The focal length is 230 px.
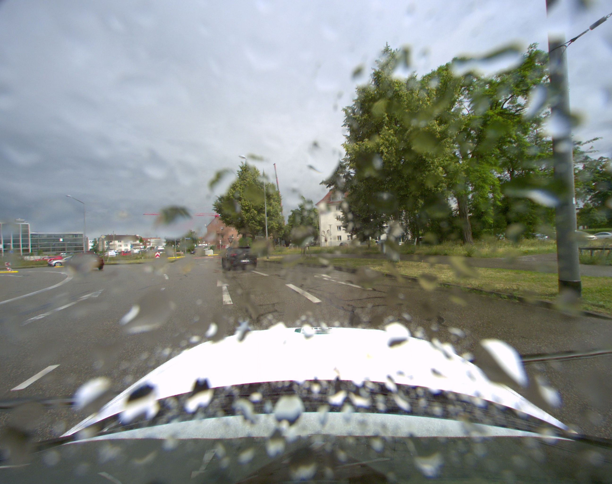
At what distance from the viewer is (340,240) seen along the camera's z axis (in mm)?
62069

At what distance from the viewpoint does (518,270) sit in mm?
9077

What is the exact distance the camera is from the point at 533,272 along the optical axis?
8.49 meters

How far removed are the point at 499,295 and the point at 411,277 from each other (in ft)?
10.1

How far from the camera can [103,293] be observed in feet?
26.6

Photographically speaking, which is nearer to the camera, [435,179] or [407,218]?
[435,179]

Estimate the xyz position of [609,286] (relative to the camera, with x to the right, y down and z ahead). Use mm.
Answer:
(7691, 1159, 5876)

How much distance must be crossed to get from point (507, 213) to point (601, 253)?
11847mm

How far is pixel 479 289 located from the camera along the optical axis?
628 centimetres

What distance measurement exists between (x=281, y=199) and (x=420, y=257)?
94.9 feet

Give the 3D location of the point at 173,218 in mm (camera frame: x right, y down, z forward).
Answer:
(-18519, -2968, 30926)

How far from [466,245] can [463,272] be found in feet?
31.6

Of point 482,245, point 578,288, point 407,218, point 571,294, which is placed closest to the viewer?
point 571,294

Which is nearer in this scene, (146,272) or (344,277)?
(344,277)

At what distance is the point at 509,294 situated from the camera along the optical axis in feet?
18.4

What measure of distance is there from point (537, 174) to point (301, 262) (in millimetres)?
20145

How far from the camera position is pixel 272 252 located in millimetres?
36057

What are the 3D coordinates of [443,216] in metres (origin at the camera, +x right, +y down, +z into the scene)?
(15.31, -2.71, 26.39)

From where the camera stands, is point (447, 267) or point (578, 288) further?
point (447, 267)

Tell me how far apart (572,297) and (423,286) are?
320cm

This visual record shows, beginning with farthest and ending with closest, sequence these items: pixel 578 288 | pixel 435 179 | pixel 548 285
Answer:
pixel 435 179 > pixel 548 285 > pixel 578 288

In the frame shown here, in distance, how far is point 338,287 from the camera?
7.56m

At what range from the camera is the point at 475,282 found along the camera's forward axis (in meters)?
6.89
